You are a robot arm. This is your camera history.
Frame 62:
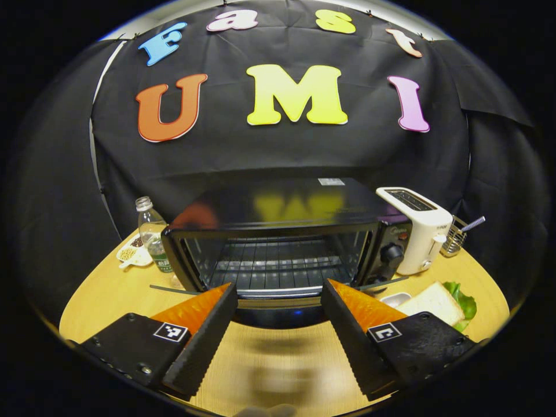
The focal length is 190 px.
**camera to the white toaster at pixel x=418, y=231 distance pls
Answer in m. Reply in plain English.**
Looking through the camera, the white toaster at pixel x=418, y=231 is about 0.251 meters away.

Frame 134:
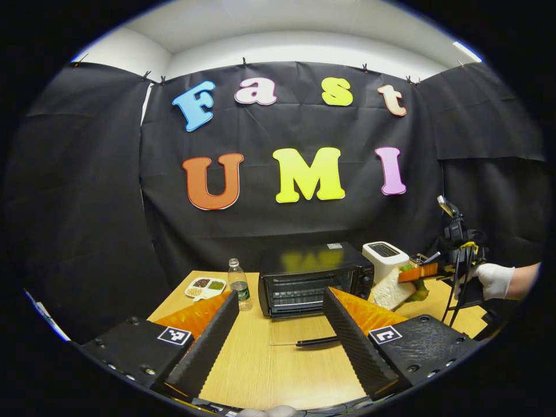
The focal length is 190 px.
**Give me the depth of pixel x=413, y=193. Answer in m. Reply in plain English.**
Along the camera's viewing axis, pixel x=413, y=193 is 0.823 meters out.

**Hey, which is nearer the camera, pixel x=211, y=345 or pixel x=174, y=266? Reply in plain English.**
Comparing pixel x=211, y=345 with pixel x=174, y=266, the nearer to the camera is pixel x=211, y=345.

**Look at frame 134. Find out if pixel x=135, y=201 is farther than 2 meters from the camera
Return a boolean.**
False

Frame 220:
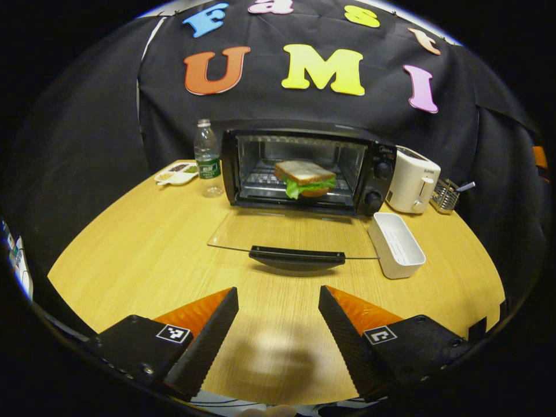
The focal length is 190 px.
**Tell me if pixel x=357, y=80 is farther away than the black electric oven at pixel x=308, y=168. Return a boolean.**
True

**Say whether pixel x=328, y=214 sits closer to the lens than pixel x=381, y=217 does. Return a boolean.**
False

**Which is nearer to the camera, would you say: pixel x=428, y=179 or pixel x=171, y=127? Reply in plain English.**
Depth-wise, of pixel x=428, y=179 and pixel x=171, y=127, the nearer is pixel x=428, y=179.

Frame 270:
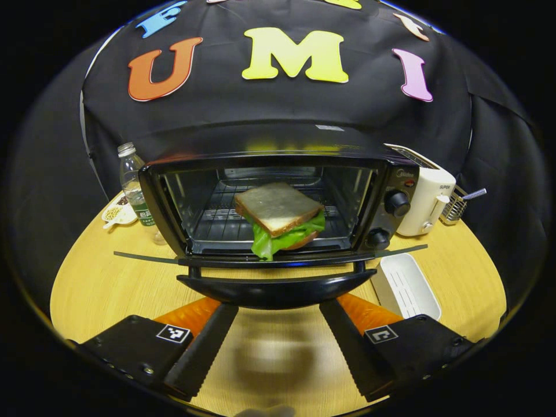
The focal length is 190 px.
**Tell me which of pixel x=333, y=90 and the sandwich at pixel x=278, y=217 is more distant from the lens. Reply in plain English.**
Seen from the camera, of pixel x=333, y=90 and the sandwich at pixel x=278, y=217 the further one is pixel x=333, y=90.

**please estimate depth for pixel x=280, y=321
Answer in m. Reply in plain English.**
Relative to the camera, pixel x=280, y=321 sits at a depth of 0.195 meters.

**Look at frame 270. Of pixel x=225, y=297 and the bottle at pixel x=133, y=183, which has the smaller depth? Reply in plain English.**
Between pixel x=225, y=297 and the bottle at pixel x=133, y=183, the lens is nearest to pixel x=225, y=297.

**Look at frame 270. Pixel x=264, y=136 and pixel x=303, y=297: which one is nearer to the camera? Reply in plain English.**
Pixel x=264, y=136 and pixel x=303, y=297 differ in depth, and the closer of them is pixel x=303, y=297.

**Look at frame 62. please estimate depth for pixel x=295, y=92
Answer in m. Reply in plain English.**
Measured from the camera, pixel x=295, y=92 is 0.487 meters away.

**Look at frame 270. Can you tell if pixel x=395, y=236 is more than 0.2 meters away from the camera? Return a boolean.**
True

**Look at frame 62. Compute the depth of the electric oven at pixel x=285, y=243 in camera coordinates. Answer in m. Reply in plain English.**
Seen from the camera, the electric oven at pixel x=285, y=243 lies at a depth of 0.384 meters.

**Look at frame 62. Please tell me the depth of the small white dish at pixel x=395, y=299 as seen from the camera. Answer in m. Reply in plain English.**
The distance from the camera to the small white dish at pixel x=395, y=299 comes out to 0.221 meters.

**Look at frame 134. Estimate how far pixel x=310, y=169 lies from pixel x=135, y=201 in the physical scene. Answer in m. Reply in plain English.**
Measured in 3D, the distance from pixel x=135, y=201 to pixel x=310, y=169 is 0.883 meters.

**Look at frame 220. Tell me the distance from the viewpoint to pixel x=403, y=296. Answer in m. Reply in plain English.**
The range from the camera to pixel x=403, y=296 is 0.209 meters.

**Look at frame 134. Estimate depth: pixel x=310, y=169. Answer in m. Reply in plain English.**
The distance from the camera to pixel x=310, y=169 is 0.837 meters.

